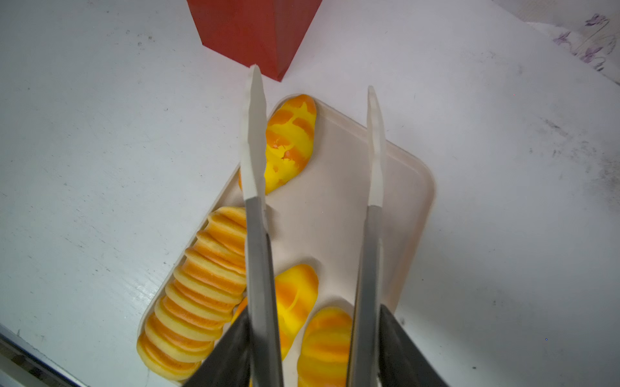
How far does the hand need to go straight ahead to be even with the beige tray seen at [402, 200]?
Looks like 0.18 metres.
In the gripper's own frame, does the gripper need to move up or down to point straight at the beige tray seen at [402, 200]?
Move down.
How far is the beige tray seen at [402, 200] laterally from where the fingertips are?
Should be 0.11 metres to the right.
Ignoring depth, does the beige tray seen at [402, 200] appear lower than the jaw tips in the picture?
No.
